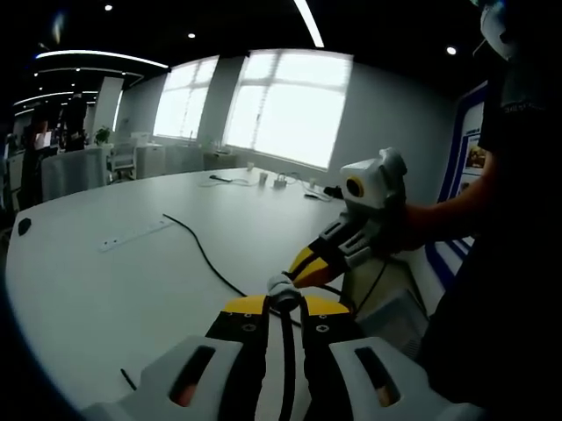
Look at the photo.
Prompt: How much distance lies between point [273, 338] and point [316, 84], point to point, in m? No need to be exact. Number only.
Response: 2.75

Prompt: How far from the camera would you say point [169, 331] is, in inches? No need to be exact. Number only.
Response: 9

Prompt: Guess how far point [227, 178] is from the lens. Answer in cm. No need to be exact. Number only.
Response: 138

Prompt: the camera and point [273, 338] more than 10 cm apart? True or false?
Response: True

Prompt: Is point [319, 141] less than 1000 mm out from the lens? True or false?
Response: False

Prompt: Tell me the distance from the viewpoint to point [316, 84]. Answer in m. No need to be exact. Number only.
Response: 2.11

